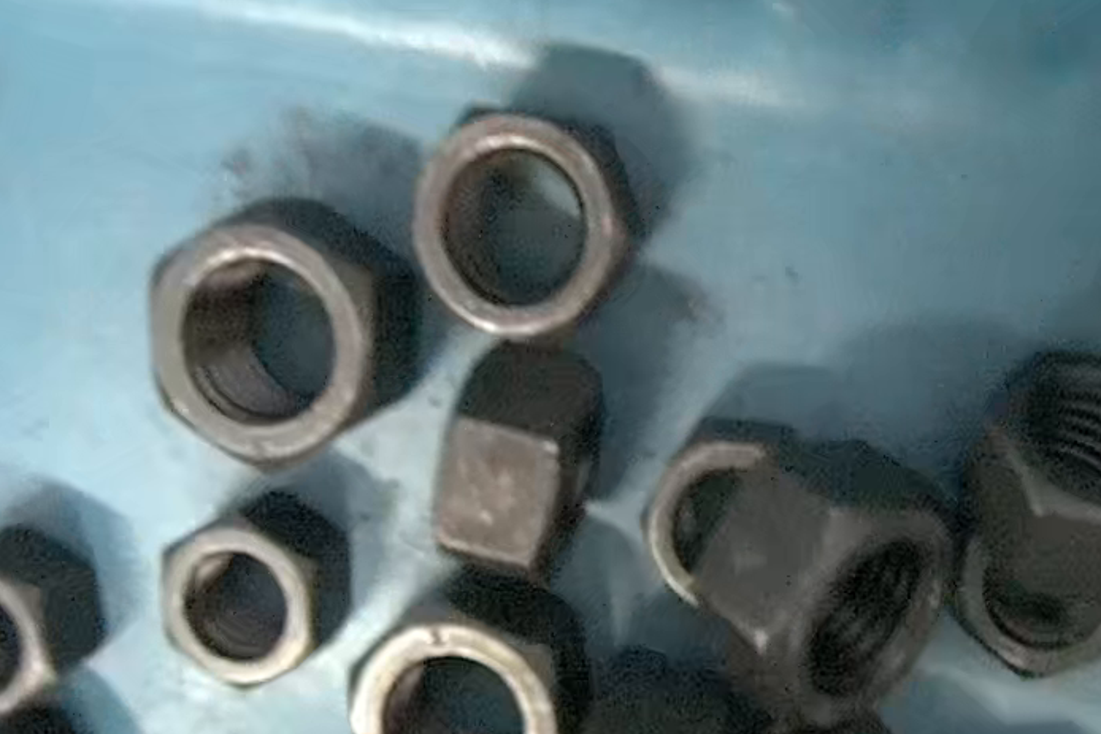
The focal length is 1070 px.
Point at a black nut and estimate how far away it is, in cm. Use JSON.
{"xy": [824, 569], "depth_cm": 9.7}
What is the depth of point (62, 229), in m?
0.119
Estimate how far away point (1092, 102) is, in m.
0.107
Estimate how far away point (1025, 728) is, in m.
0.121
